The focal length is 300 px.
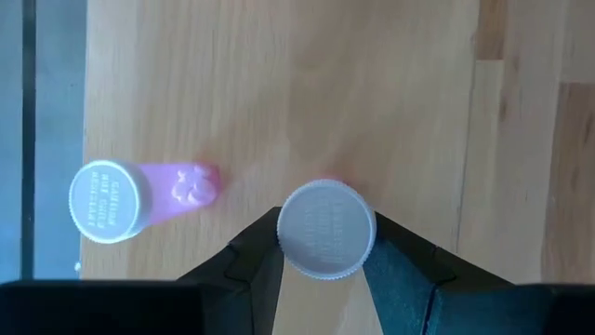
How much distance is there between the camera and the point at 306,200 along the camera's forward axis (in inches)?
3.29

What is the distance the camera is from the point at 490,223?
0.876 ft

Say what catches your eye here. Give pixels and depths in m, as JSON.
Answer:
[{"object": "pink bottle", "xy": [325, 229], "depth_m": 0.082}, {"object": "shelf", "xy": [280, 103], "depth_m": 0.144}]

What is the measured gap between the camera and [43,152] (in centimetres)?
133.5

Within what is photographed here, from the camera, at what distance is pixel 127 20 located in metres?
0.16

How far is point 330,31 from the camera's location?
13.8cm

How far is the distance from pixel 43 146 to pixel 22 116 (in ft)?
0.56

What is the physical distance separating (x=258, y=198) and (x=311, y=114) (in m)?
0.05

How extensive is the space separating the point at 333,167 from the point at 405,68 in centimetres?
6.6

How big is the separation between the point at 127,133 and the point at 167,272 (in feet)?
0.25

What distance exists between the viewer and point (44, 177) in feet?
4.40

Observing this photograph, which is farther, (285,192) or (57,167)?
(57,167)

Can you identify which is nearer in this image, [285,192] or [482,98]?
[285,192]

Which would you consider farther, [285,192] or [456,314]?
[285,192]

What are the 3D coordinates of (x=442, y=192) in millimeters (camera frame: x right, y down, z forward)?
(129, 20, 272)

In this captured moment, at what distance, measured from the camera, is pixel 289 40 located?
5.58 inches

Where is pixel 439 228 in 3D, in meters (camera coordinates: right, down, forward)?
(0.128, 0.054, 0.275)

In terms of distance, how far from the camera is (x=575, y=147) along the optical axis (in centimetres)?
25.0
